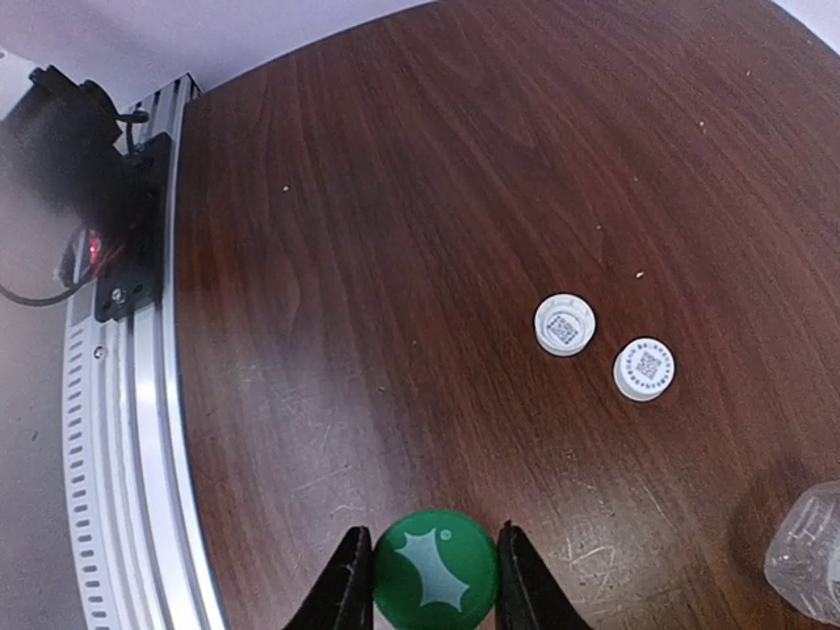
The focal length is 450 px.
> If the aim is to nudge the green cap at (436, 571) so it ends up nearer the white cap at (565, 318), should the gripper contact the green cap at (436, 571) on its right or left side from the camera's perspective?
left
> Which side of the photo is the white cap at (565, 318) on, right or left?
right
